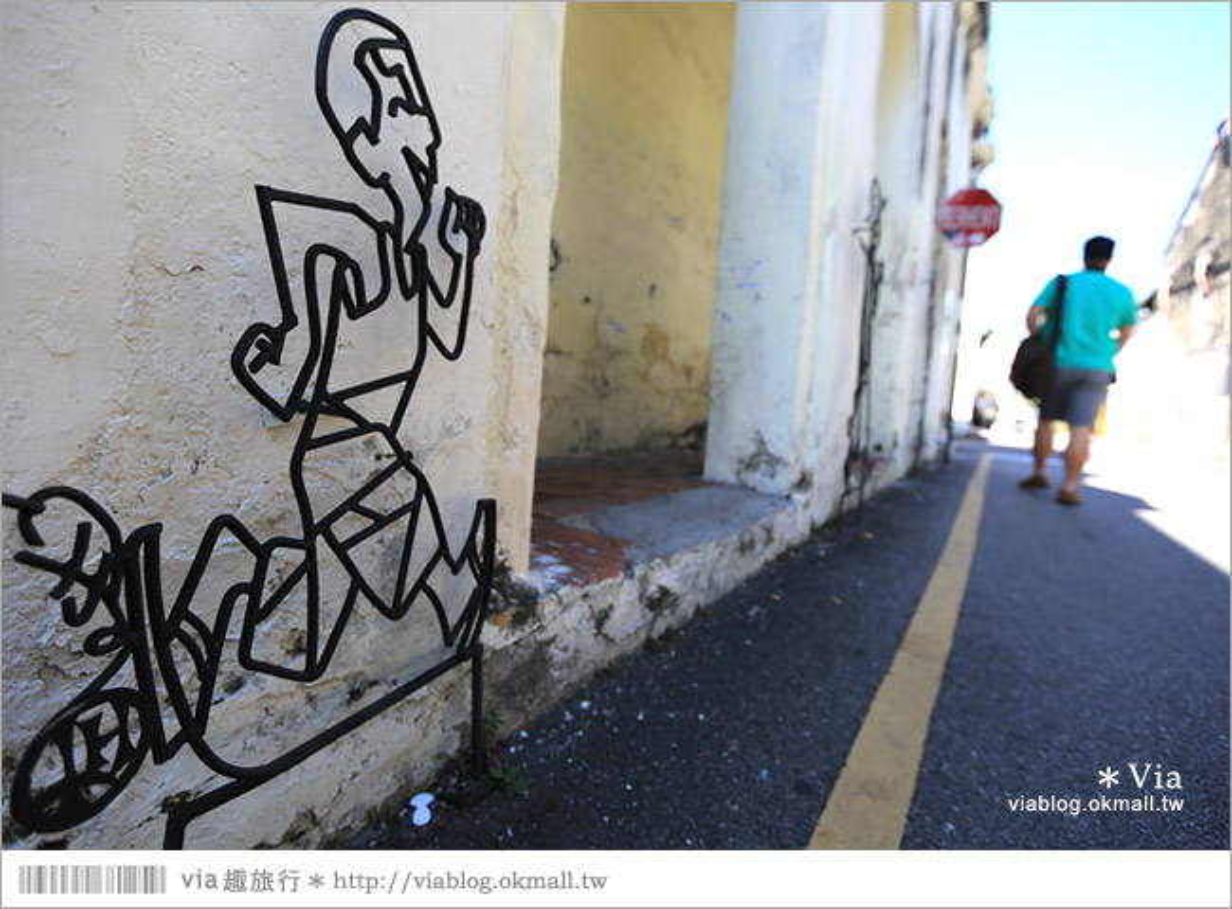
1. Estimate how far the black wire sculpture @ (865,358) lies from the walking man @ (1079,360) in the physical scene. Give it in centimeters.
approx. 148.4 cm
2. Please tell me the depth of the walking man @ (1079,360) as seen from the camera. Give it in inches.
approx. 193.8 in
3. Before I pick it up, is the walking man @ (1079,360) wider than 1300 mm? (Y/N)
N
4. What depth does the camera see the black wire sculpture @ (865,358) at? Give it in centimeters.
approx. 451.0 cm
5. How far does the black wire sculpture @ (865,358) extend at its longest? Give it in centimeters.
approx. 199.9 cm
